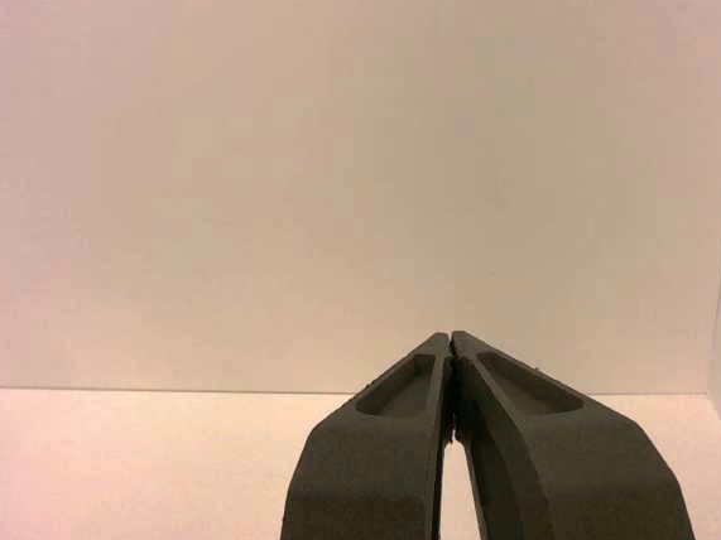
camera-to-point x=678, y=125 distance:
427 millimeters
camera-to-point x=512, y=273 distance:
505 millimeters
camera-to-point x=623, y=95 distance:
425 millimeters
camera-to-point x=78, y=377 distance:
676 millimeters
